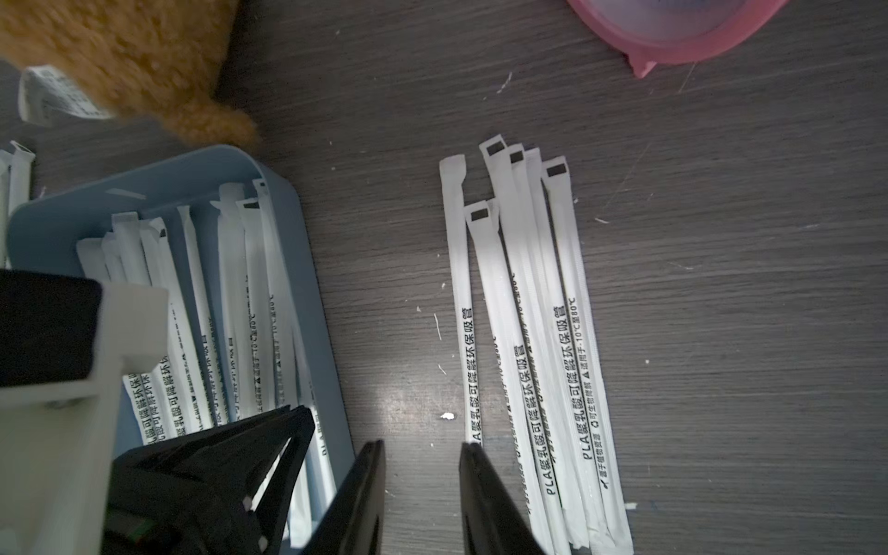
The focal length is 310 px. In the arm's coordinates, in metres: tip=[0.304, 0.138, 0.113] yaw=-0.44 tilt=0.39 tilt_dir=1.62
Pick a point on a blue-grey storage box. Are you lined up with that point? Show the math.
Blue-grey storage box: at (69, 216)
Where the gripper would land: (465, 345)
Error right in the picture ≈ -0.247 m
Error up in the picture ≈ 0.074 m
Picture right, in the arm's axes = (cos(yaw), sin(yaw)) = (cos(-0.44), sin(-0.44)) = (0.905, -0.426)
Picture up, in the arm's axes = (-sin(yaw), cos(yaw)) = (0.426, 0.905)
Move = error right × picture right + error up × picture up = -0.247 × (0.905, -0.426) + 0.074 × (0.426, 0.905) = (-0.192, 0.172) m
New position = tip + move = (0.304, 0.138) + (-0.192, 0.172) = (0.112, 0.310) m
Distance to move = √((-0.192)² + 0.172²) = 0.258 m
Lined up (within 0.02 m)? 0.258 ≥ 0.02, so no
